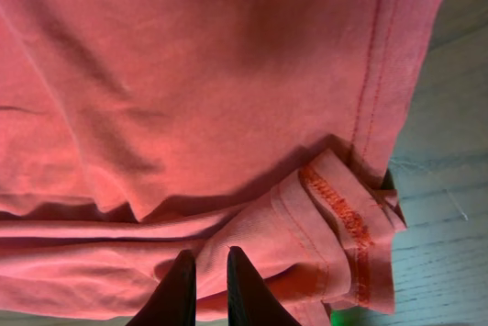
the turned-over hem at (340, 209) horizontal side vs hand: right
